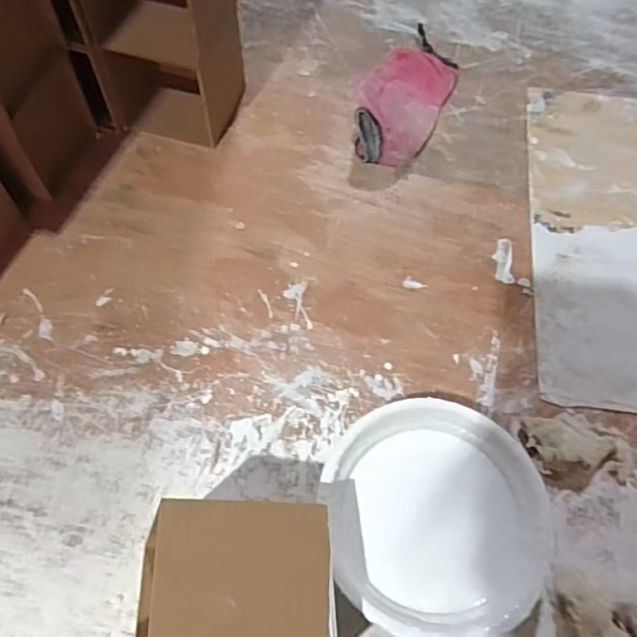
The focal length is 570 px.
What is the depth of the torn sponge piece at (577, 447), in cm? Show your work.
Edges: (523, 446), (630, 446)
Real size ≈ 9.2 cm
Size in pixels = 630 − 523 = 107 px
Distance = focal length × real size ÷ size in pixels = 570 × 9.2 ÷ 107 = 49.0 cm
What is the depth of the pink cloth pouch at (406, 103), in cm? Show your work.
Edges: (423, 26), (359, 157)
Real size ≈ 17.0 cm
Size in pixels = √((423 − 359)² + (157 − 26)²) = 146 px
Distance = focal length × real size ÷ size in pixels = 570 × 17.0 ÷ 146 = 66.4 cm
